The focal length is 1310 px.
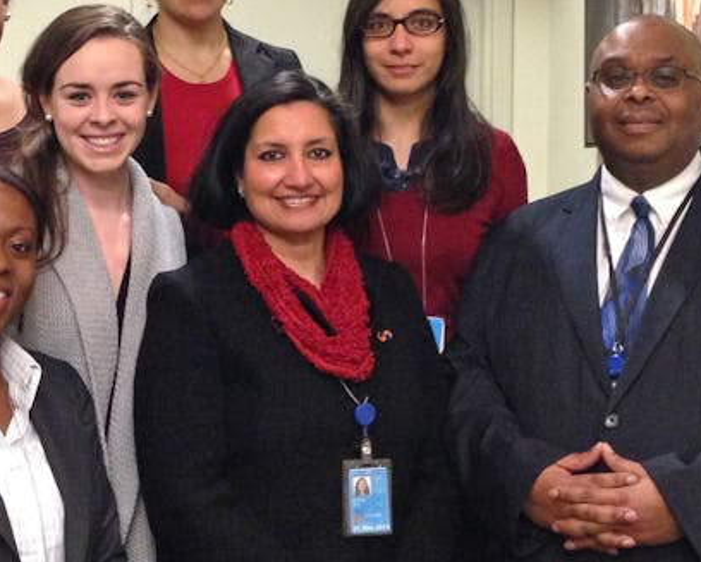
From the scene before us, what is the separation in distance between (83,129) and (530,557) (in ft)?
3.42

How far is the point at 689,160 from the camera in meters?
2.22

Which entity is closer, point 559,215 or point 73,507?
point 73,507

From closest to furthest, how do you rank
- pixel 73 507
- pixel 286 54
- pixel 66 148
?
pixel 73 507 → pixel 66 148 → pixel 286 54

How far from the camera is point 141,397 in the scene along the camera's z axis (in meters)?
2.14

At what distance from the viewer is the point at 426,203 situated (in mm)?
2479

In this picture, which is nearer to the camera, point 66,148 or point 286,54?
point 66,148

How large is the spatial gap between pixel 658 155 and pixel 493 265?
0.34m

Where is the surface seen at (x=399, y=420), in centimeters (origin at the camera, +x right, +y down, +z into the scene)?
(8, 23, 220)

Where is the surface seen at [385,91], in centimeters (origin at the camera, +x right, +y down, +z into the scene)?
(7, -37, 256)

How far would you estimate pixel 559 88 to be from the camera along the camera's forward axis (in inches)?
194

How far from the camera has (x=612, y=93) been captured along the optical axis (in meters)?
2.22

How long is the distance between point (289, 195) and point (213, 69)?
74cm

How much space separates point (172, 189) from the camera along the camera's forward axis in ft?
8.58

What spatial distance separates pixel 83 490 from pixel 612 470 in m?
0.81

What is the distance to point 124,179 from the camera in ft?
7.69

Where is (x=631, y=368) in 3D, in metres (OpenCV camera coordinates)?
(0.44, 0.14, 2.07)

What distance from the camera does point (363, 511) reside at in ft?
6.94

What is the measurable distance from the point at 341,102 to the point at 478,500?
0.73m

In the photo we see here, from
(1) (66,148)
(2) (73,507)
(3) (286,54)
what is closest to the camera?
(2) (73,507)

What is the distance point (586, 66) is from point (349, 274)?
102 inches

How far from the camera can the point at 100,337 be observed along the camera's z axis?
219cm
